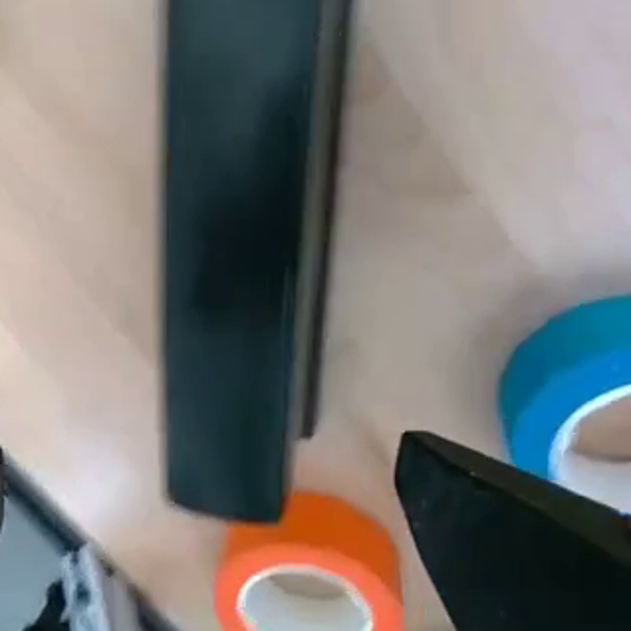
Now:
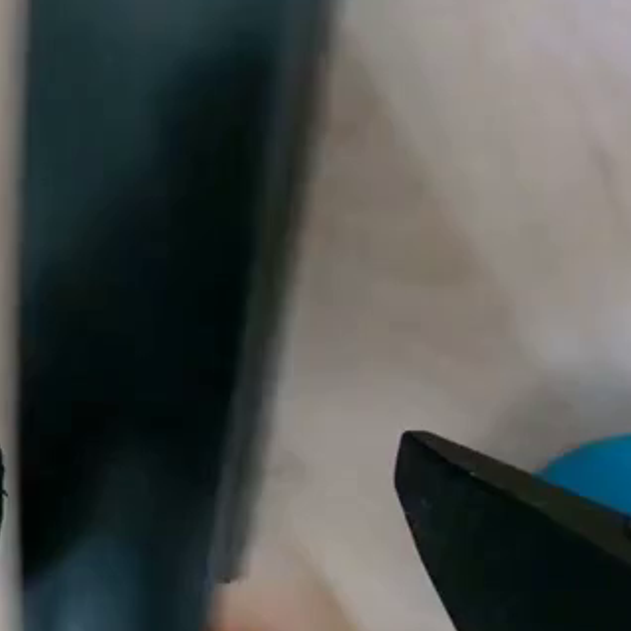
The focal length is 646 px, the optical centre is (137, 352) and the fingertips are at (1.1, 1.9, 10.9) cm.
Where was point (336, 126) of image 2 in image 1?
[360, 95]
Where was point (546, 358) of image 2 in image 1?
[530, 256]
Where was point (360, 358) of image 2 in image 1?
[391, 261]
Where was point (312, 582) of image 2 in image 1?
[365, 440]
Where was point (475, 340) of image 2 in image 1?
[472, 243]
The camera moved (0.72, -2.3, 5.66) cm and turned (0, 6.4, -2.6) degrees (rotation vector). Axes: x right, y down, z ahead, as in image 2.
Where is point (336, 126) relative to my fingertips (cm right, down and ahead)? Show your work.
Match in image 1: (360, 95)
Lens distortion: small
Without the rotation = (360, 95) rotated by (0, -6.4, 2.6) degrees = (293, 112)
Disparity in x = 293 - 336 = -43 px
Pixels from centre = 293 - 137 = 156 px
Depth = (focal length × move right - pixels from centre × move ahead) / disparity = (646 × 0.72 - 156 × 5.66) / (-43) = (465.12 - 882.96) / (-43) = -417.84 / (-43) = 9.7 cm
Right of the camera = (x - centre x) × depth / focal length = (336 - 137) × 9.7 / 646 = 3.0 cm
Down from the camera = (y - centre y) × depth / focal length = (126 - 352) × 9.7 / 646 = -3.4 cm
From the fingertips = (right, down, depth) - fingertips = (3.0, -3.4, 9.7) - (1.1, 1.9, 10.9) = (1.9, -5.3, -1.2) cm
Between the fingers? no
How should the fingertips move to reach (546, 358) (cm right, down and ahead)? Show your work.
Match in image 1: (530, 256)
Lens distortion: small
Without the rotation = (530, 256) rotated by (0, -6.4, 2.6) degrees = (441, 277)
Disparity in x = 441 - 546 = -105 px
Pixels from centre = 441 - 137 = 304 px
Depth = (focal length × move right - pixels from centre × move ahead) / disparity = (646 × 0.72 - 304 × 5.66) / (-105) = (465.12 - 1720.64) / (-105) = -1255.52 / (-105) = 12.0 cm
Right of the camera = (x - centre x) × depth / focal length = (546 - 137) × 12.0 / 646 = 7.6 cm
Down from the camera = (y - centre y) × depth / focal length = (358 - 352) × 12.0 / 646 = 0.1 cm
From the fingertips = (right, down, depth) - fingertips = (7.6, 0.1, 12.0) - (1.1, 1.9, 10.9) = (6.5, -1.8, 1.1) cm
Between the fingers? no
